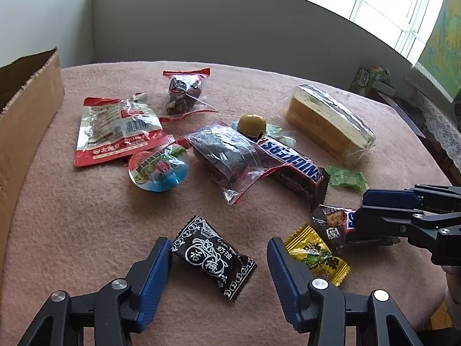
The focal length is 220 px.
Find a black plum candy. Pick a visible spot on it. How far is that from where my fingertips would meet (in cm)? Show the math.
Where the fingertips would meet: at (219, 242), depth ~ 13.1 cm
Black plum candy: at (213, 257), depth ~ 11.3 cm
Ahead = object depth - fingertip depth = 11.3 - 13.1 = -1.8 cm
Right of the fingertips ~ -0.3 cm
Down from the fingertips ~ 0.4 cm
Distance = sqrt(ahead**2 + right**2 + down**2) = sqrt((-1.8)**2 + (-0.3)**2 + 0.4**2) = 1.9 cm
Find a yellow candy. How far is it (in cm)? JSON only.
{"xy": [318, 258], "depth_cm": 12.4}
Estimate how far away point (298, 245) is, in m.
0.133
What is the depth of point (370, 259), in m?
0.137
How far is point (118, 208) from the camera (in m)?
0.130
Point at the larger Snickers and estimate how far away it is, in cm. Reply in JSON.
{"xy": [293, 166], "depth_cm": 16.0}
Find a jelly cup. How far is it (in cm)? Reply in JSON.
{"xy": [158, 171], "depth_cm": 13.4}
